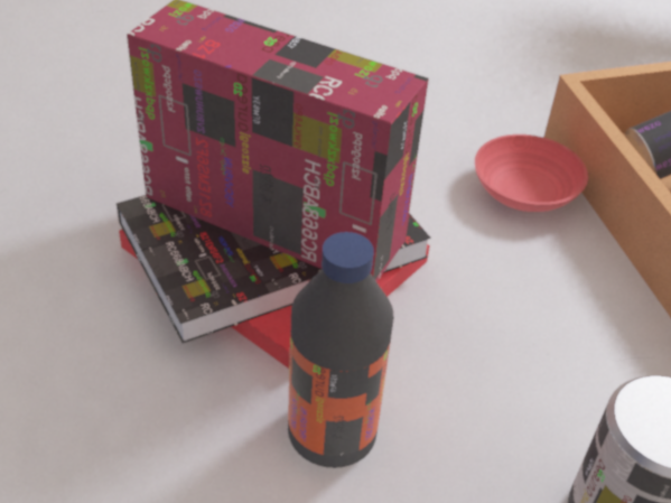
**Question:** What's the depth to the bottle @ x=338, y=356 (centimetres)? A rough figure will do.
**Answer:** 55

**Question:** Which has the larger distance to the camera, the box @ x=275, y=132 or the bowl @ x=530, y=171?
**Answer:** bowl

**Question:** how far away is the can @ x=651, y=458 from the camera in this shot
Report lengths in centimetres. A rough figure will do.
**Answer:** 53

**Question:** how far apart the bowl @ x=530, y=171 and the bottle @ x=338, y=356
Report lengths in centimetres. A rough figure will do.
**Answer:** 40

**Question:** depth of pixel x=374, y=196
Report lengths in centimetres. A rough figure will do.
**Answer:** 64

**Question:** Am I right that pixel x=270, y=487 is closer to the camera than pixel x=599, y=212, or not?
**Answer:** yes

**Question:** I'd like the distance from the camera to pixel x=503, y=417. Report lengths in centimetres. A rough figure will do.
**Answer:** 68

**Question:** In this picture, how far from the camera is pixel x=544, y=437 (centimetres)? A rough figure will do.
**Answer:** 67

